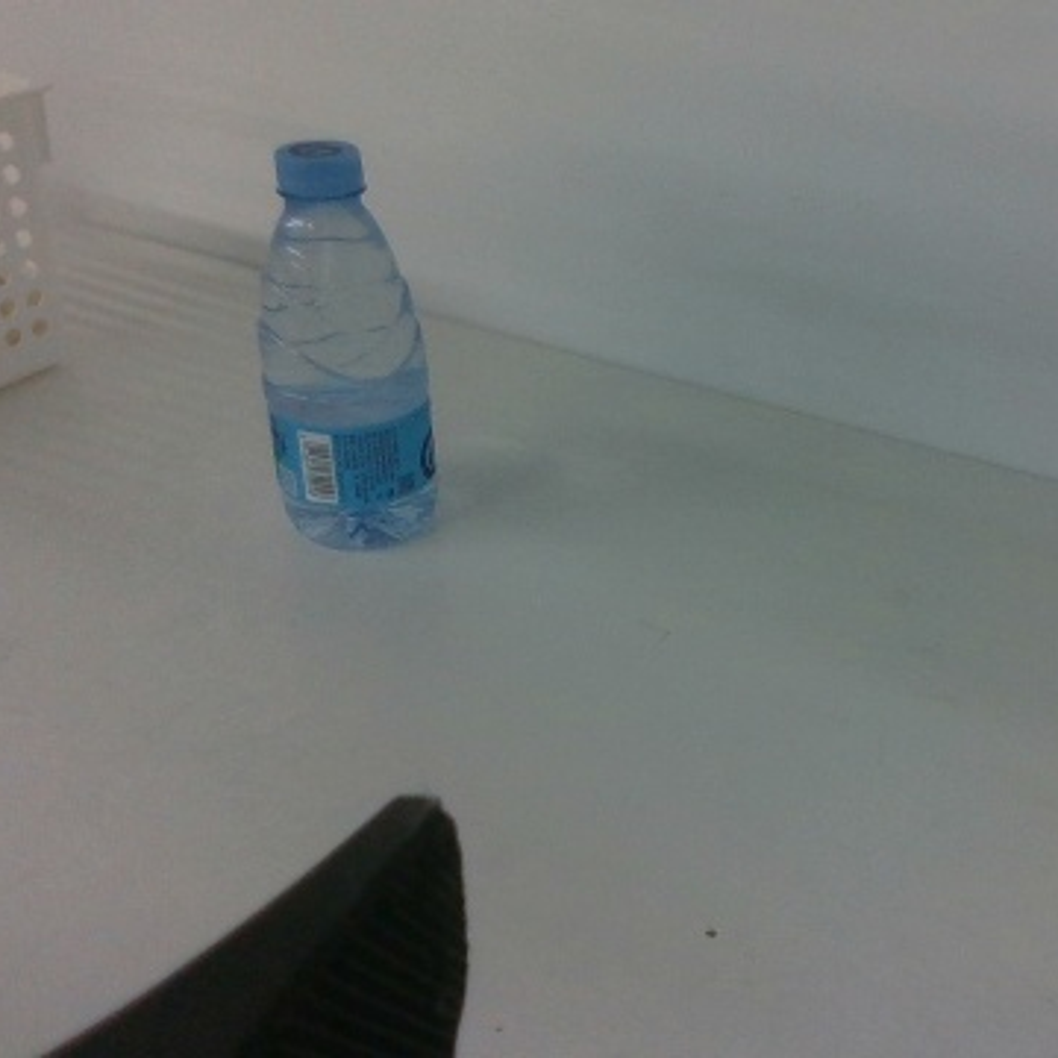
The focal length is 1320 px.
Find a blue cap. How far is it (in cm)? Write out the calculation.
Pixel: (315, 166)
Endpoints: (277, 170), (360, 170)
Size in pixels = 360 − 277 = 83 px
Real size ≈ 3.0 cm
Distance from the camera = focal length × real size ÷ size in pixels = 1320 × 3.0 ÷ 83 = 47.7 cm
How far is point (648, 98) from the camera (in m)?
0.660
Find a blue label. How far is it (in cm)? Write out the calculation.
Pixel: (357, 468)
Endpoints: (276, 465), (432, 456)
Size in pixels = √((432 − 276)² + (465 − 456)²) = 156 px
Real size ≈ 6.3 cm
Distance from the camera = focal length × real size ÷ size in pixels = 1320 × 6.3 ÷ 156 = 53.3 cm
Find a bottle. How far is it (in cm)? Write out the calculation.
Pixel: (342, 333)
Endpoints: (322, 143), (362, 546)
Size in pixels = √((362 − 322)² + (546 − 143)²) = 405 px
Real size ≈ 16.5 cm
Distance from the camera = focal length × real size ÷ size in pixels = 1320 × 16.5 ÷ 405 = 53.8 cm
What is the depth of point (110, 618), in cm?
51.8
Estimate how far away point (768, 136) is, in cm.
63.9
